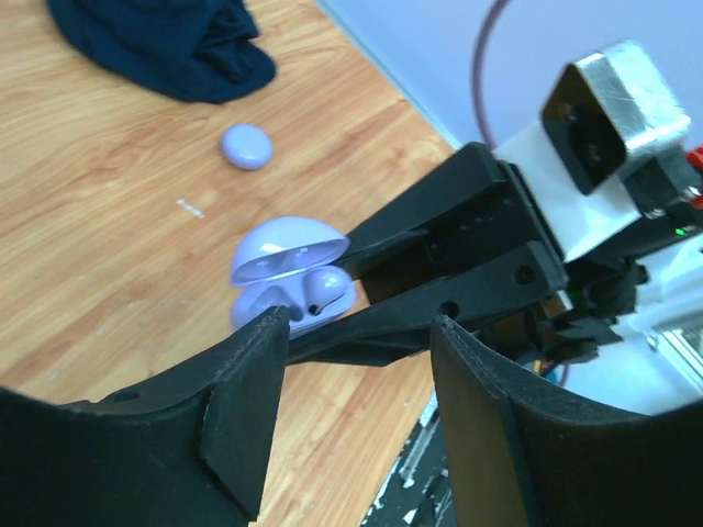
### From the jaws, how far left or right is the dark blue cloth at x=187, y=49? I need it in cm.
Something like 16.2 centimeters left.

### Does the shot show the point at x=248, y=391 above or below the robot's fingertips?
The point at x=248, y=391 appears below the robot's fingertips in the shot.

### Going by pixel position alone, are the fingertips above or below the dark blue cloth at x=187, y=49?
The fingertips appear below the dark blue cloth at x=187, y=49 in the frame.

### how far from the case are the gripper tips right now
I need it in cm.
roughly 3.3 centimeters

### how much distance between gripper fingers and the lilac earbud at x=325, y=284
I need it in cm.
The gap is 2.0 centimeters.

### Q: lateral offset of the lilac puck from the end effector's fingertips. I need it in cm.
That's 11.5 centimeters left.

